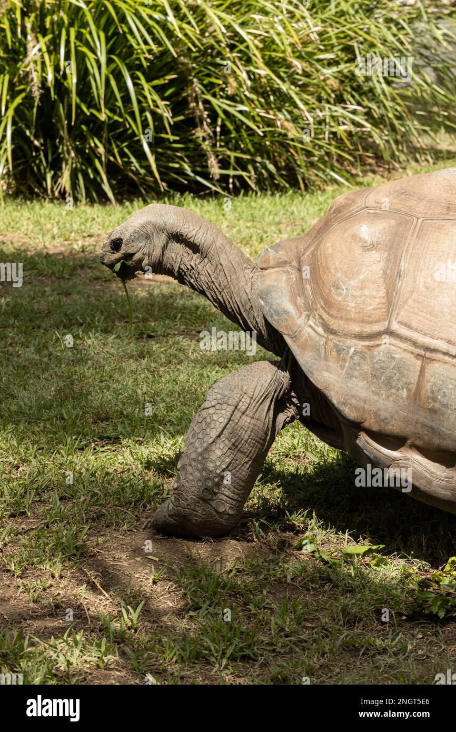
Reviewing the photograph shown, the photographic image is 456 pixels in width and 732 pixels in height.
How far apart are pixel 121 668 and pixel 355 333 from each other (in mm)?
1564

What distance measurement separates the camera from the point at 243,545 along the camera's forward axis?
3.44 metres

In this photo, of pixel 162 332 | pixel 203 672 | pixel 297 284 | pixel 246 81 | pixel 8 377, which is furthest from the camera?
pixel 246 81

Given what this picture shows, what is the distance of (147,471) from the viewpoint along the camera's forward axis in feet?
12.9

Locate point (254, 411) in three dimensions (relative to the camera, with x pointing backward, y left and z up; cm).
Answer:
(-327, -12, -20)

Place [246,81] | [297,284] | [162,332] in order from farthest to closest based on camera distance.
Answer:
[246,81] → [162,332] → [297,284]

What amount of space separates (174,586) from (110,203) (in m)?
6.45

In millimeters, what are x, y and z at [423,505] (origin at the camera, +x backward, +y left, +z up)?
(-3844, -1017, -726)

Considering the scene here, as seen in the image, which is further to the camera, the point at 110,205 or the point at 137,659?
the point at 110,205

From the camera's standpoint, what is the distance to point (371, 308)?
9.90 ft

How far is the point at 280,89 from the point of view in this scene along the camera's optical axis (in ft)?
29.9

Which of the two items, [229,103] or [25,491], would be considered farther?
[229,103]

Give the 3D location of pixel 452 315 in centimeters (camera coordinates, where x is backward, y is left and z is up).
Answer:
(-291, -88, 20)

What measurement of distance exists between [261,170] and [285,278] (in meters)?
6.20

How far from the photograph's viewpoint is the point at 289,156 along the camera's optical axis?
30.1ft

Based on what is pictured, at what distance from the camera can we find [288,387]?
3398 millimetres

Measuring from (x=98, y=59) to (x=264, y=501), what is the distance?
6232mm

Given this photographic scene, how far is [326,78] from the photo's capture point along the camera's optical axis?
9.41m

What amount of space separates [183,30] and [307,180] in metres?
2.36

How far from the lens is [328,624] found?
2.91 m

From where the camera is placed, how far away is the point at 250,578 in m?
3.19

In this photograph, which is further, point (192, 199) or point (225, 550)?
point (192, 199)

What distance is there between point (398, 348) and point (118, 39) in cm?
683
